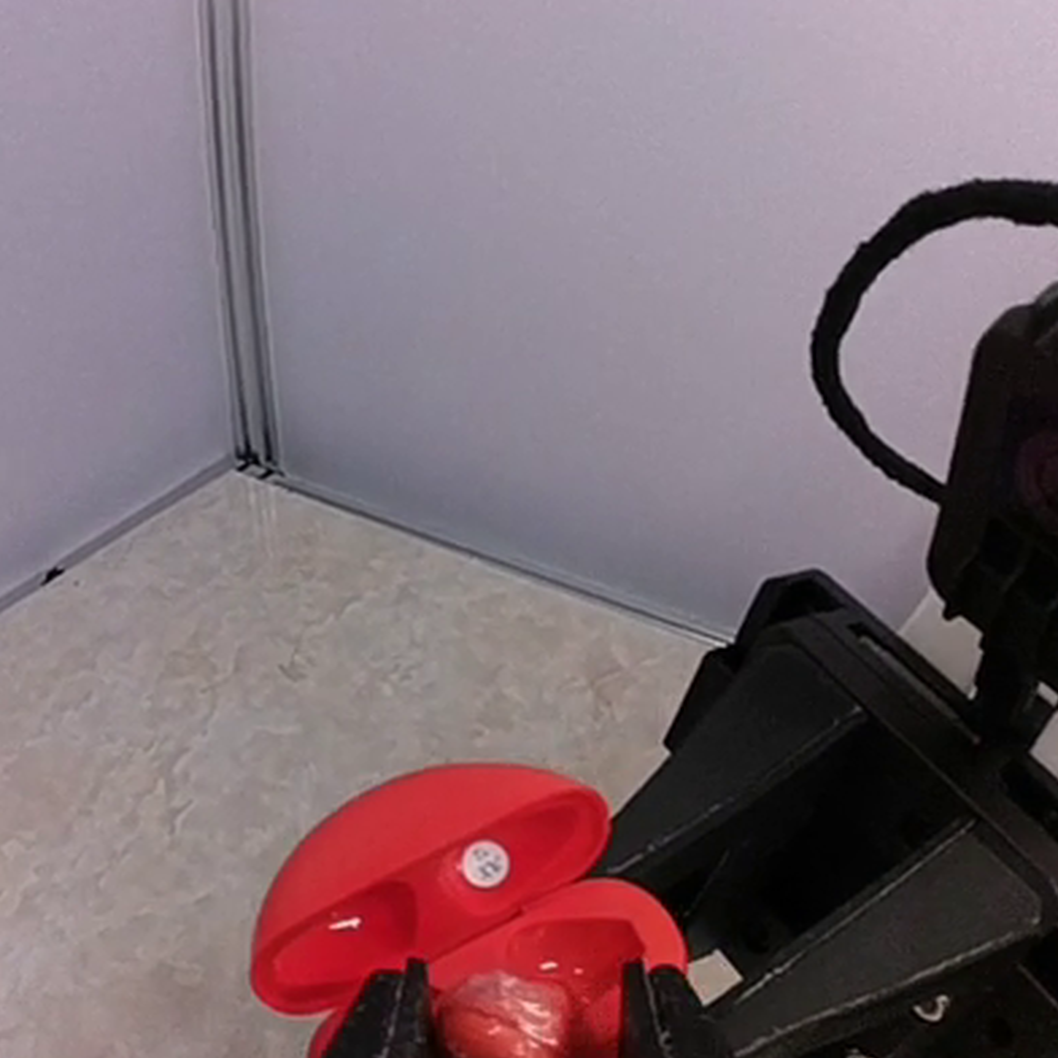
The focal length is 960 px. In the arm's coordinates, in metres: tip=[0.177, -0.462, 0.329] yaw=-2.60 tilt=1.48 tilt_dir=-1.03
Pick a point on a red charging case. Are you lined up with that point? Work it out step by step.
Red charging case: pixel (446, 867)
Spot straight below the gripper: (524, 1011)
Offset right in the image ≈ -0.009 m
Offset up in the image ≈ 0.016 m
Image right, in the arm's axes = (cos(yaw), sin(yaw)) = (cos(-2.60), sin(-2.60)) = (-0.857, -0.516)
Image up, in the arm's axes = (-sin(yaw), cos(yaw)) = (0.516, -0.857)
Move = offset right × image right + offset up × image up = -0.009 × (-0.857, -0.516) + 0.016 × (0.516, -0.857) = (0.016, -0.009) m
New position = tip + move = (0.177, -0.462) + (0.016, -0.009) = (0.193, -0.471) m
Distance to move = √(0.016² + (-0.009)²) = 0.018 m
Lined up (within 0.02 m)? 0.018 < 0.02, so yes
